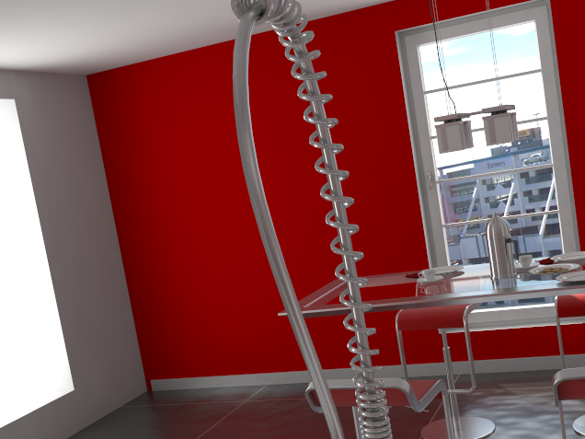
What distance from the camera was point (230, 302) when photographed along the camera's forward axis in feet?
20.7

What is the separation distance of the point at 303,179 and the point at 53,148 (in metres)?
1.85

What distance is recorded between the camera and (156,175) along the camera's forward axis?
21.0 ft

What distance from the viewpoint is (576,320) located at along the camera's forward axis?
17.9ft

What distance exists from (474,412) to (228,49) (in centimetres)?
311

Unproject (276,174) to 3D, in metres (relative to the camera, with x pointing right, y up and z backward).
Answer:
(-0.12, 0.33, -6.03)

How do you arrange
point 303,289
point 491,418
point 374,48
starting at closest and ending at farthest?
point 491,418, point 374,48, point 303,289

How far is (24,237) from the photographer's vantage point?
5835 mm

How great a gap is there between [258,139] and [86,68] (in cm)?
141

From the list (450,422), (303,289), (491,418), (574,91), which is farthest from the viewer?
(303,289)

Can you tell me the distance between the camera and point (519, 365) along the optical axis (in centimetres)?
553

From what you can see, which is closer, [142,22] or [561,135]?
[142,22]

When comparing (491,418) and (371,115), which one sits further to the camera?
(371,115)

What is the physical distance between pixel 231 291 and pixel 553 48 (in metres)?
2.87

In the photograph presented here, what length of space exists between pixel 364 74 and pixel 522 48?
3.45 ft

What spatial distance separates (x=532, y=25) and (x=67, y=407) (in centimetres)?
410

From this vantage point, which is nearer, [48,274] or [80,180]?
[48,274]

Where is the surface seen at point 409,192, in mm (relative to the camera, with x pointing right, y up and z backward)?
(813, 183, -5685)

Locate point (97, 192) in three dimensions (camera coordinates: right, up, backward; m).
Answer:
(-1.54, 0.21, -6.44)

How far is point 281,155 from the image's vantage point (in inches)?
236

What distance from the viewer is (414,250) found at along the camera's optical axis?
572 cm

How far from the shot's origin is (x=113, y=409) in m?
6.24

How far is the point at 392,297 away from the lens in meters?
3.52
